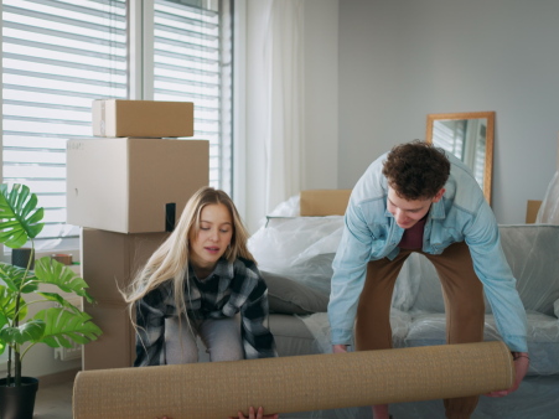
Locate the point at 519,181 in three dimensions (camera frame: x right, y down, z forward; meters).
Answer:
(1.38, -0.16, 4.37)

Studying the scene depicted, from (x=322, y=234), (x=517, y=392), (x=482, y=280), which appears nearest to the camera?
(x=482, y=280)

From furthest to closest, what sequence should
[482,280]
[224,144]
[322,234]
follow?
[224,144] > [322,234] > [482,280]

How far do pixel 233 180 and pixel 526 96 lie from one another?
178cm

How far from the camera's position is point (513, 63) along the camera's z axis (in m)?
4.39

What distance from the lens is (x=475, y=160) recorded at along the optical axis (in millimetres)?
4496

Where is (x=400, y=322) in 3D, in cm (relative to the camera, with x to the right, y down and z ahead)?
(45, 42, 279)

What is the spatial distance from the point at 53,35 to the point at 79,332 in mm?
1406

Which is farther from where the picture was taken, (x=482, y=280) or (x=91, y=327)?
(x=91, y=327)

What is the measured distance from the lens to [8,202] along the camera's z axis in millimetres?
2801

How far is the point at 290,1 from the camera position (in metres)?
4.59

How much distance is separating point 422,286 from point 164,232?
107 cm

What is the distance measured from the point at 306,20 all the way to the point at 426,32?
0.77 meters

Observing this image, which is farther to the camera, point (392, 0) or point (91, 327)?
point (392, 0)

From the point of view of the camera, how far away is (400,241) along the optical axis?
7.40 feet

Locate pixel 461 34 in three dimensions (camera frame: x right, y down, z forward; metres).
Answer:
(1.10, -1.06, 4.60)

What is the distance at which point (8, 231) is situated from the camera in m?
2.87

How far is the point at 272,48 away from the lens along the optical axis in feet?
14.7

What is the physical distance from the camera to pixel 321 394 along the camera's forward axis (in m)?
1.93

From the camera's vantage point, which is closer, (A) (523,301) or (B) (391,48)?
(A) (523,301)

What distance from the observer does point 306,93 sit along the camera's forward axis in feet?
16.0

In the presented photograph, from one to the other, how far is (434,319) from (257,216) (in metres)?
2.04

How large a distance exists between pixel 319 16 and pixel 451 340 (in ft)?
10.2
